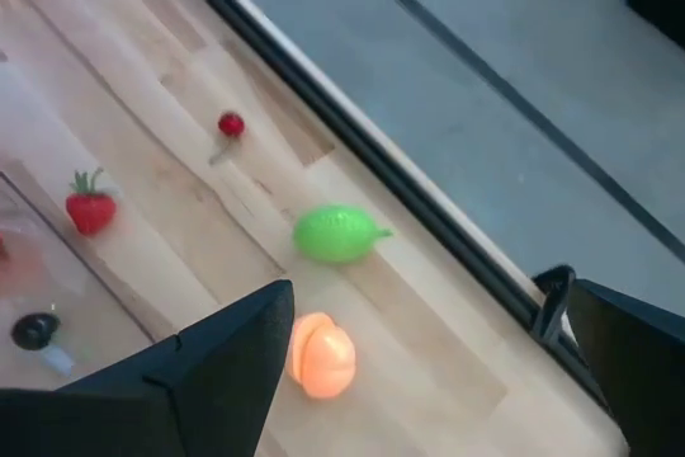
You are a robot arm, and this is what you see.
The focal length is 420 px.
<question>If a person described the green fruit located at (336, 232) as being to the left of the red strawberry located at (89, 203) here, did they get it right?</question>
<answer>No.</answer>
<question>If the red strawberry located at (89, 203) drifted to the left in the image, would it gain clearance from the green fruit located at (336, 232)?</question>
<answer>Yes.</answer>
